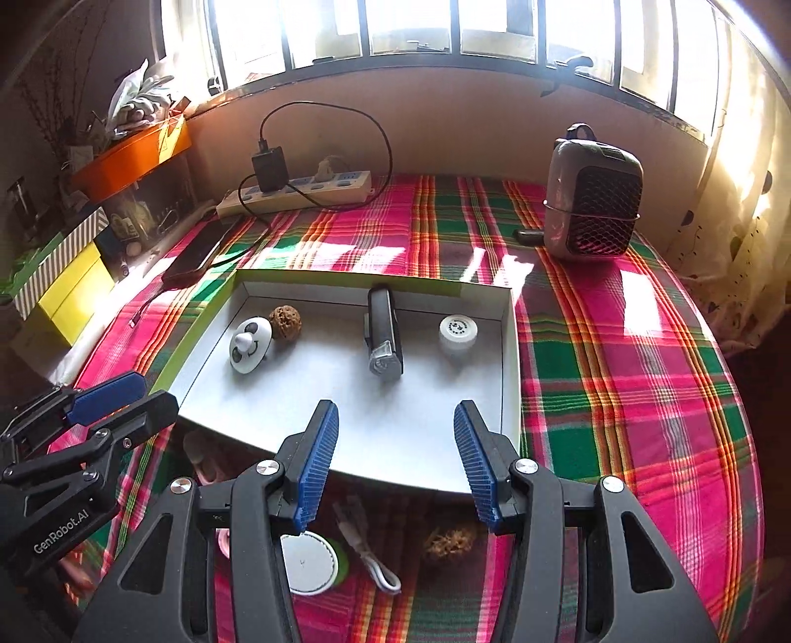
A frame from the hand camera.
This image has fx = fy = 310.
The span of the walnut at column 285, row 321 from edge to edge is 23 mm.
The panda toy at column 250, row 343 has a depth from the camera of 208 mm.
From the lens, the walnut at column 285, row 321 is about 221 mm away.
Looking through the camera, the black cylinder torch at column 383, row 337 is about 197 mm away.
